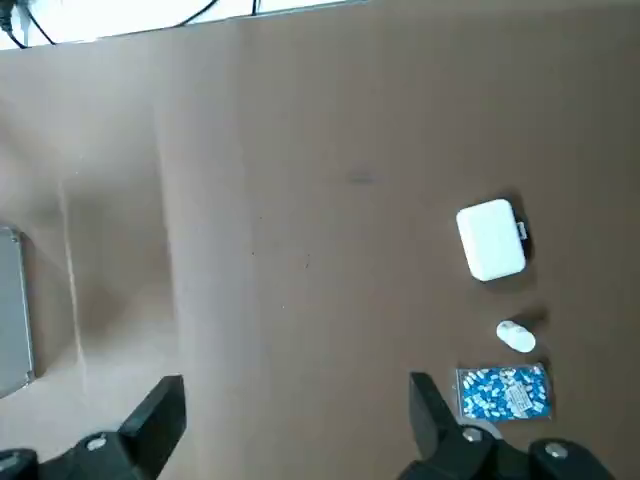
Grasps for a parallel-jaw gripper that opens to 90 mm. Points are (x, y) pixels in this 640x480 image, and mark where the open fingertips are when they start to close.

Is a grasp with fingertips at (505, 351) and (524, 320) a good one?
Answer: Yes

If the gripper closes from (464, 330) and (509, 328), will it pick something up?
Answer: No

